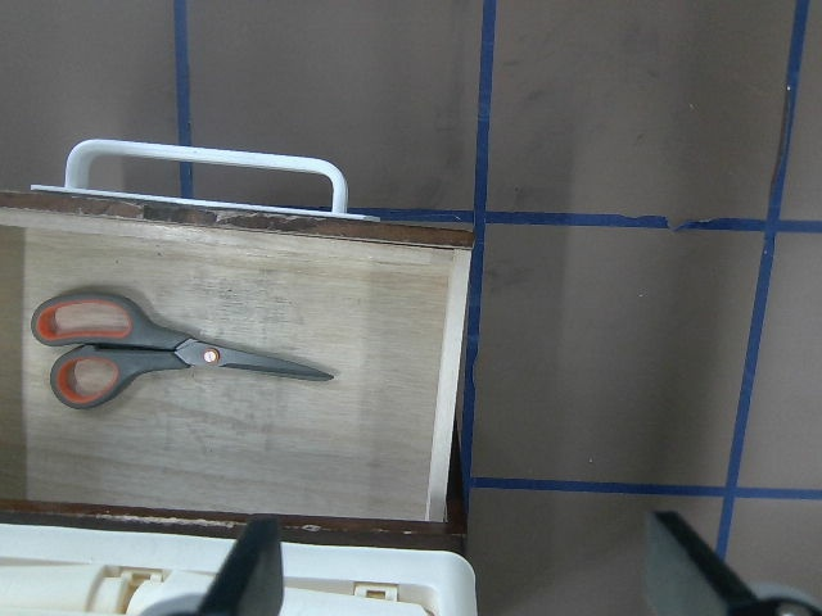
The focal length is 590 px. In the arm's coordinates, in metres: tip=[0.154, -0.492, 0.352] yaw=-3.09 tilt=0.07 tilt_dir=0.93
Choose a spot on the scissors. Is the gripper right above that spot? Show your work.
Scissors: pixel (123, 347)
Going straight down, the gripper lands at: (450, 353)
Offset right in the picture ≈ -0.209 m
Offset up in the picture ≈ 0.004 m
Picture right, in the arm's axes = (cos(yaw), sin(yaw)) = (cos(-3.09), sin(-3.09)) = (-0.999, -0.052)
Picture up, in the arm's axes = (-sin(yaw), cos(yaw)) = (0.052, -0.999)
Move = offset right × picture right + offset up × picture up = -0.209 × (-0.999, -0.052) + 0.004 × (0.052, -0.999) = (0.209, 0.007) m
Target = tip + move = (0.154, -0.492) + (0.209, 0.007) = (0.363, -0.485) m
Length of the move = √(0.209² + 0.007²) = 0.209 m
Lined up (within 0.02 m)? 0.209 ≥ 0.02, so no
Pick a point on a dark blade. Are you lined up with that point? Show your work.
Dark blade: pixel (198, 353)
Going straight down, the gripper lands at: (450, 353)
Offset right in the picture ≈ -0.162 m
Offset up in the picture ≈ -0.002 m
Picture right, in the arm's axes = (cos(yaw), sin(yaw)) = (cos(-3.09), sin(-3.09)) = (-0.999, -0.052)
Picture up, in the arm's axes = (-sin(yaw), cos(yaw)) = (0.052, -0.999)
Move = offset right × picture right + offset up × picture up = -0.162 × (-0.999, -0.052) + (-0.002) × (0.052, -0.999) = (0.162, 0.010) m
Target = tip + move = (0.154, -0.492) + (0.162, 0.010) = (0.316, -0.482) m
Length of the move = √(0.162² + 0.010²) = 0.162 m
Lined up (within 0.02 m)? 0.162 ≥ 0.02, so no
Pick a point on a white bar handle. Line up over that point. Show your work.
White bar handle: pixel (86, 150)
Going straight down, the gripper lands at: (450, 353)
Offset right in the picture ≈ -0.211 m
Offset up in the picture ≈ 0.125 m
Picture right, in the arm's axes = (cos(yaw), sin(yaw)) = (cos(-3.09), sin(-3.09)) = (-0.999, -0.052)
Picture up, in the arm's axes = (-sin(yaw), cos(yaw)) = (0.052, -0.999)
Move = offset right × picture right + offset up × picture up = -0.211 × (-0.999, -0.052) + 0.125 × (0.052, -0.999) = (0.217, -0.114) m
Target = tip + move = (0.154, -0.492) + (0.217, -0.114) = (0.371, -0.606) m
Length of the move = √(0.217² + (-0.114)²) = 0.245 m
Lined up before moving (within 0.02 m)? 0.245 ≥ 0.02, so no
